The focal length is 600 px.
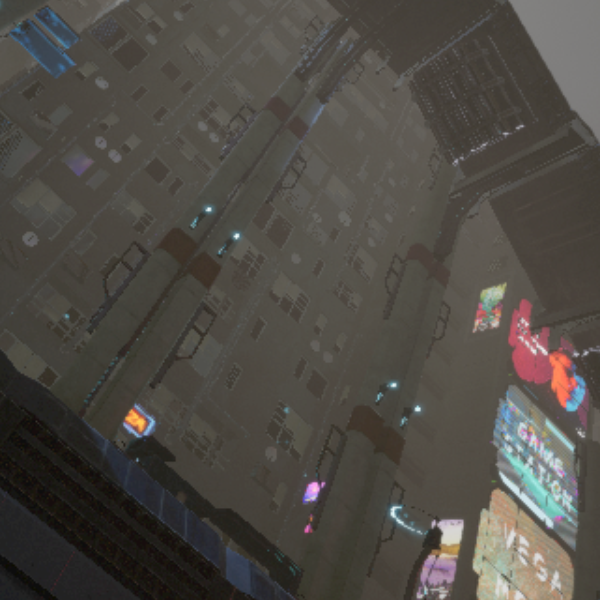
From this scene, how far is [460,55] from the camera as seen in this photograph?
26.6m

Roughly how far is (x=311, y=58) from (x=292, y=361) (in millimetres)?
14386

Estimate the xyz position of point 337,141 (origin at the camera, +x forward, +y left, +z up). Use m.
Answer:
(39.88, -2.27, 10.63)

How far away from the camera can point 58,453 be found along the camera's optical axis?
10.9 metres

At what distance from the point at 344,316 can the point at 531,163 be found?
1172cm

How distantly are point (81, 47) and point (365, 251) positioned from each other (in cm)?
2002

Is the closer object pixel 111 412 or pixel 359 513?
pixel 111 412

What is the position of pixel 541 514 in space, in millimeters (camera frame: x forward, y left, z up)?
(37631, -12684, -11506)

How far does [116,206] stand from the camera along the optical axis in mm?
26040

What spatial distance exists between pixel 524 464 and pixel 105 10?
53935mm

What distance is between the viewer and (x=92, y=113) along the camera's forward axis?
2573 centimetres

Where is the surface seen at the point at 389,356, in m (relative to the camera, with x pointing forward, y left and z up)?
(24.27, -3.18, -2.00)

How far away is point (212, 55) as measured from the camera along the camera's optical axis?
110 feet

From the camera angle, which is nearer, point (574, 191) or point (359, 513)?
point (359, 513)

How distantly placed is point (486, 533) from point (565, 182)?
17791mm

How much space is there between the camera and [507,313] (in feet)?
141

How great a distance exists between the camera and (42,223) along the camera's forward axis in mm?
23185

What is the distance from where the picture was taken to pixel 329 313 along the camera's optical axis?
109ft

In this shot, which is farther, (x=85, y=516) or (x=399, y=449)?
(x=399, y=449)

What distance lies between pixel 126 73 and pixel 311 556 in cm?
2147

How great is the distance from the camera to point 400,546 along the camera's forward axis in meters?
34.2

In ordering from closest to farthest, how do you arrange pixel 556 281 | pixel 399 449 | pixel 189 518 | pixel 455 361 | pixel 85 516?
pixel 85 516 < pixel 189 518 < pixel 399 449 < pixel 556 281 < pixel 455 361

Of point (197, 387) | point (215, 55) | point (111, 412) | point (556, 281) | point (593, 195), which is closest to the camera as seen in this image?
point (111, 412)
